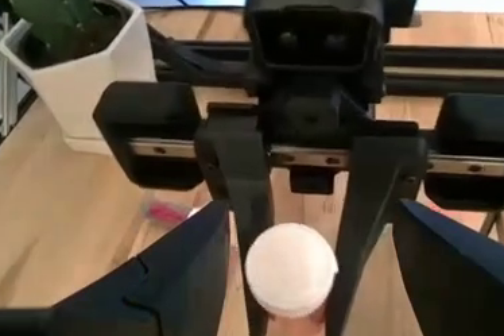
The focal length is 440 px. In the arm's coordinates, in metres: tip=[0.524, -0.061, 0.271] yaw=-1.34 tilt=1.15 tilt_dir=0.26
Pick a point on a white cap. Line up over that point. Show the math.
White cap: pixel (290, 262)
Going straight down, the gripper lands at: (320, 269)
Gap right in the picture ~ -0.009 m
Gap up in the picture ~ 0.002 m
Picture right, in the arm's axes = (cos(yaw), sin(yaw)) = (cos(-1.34), sin(-1.34)) = (0.229, -0.973)
Picture up, in the arm's axes = (-sin(yaw), cos(yaw)) = (0.973, 0.229)
Move = gap right * picture right + gap up * picture up = -0.009 * (0.229, -0.973) + 0.002 * (0.973, 0.229) = (0.000, 0.009) m
Goal = tip + move = (0.524, -0.061) + (0.000, 0.009) = (0.524, -0.052) m
Distance to move = sqrt(0.000**2 + 0.009**2) = 0.009 m
Lined up already (within 0.02 m)? 0.009 < 0.02, so yes
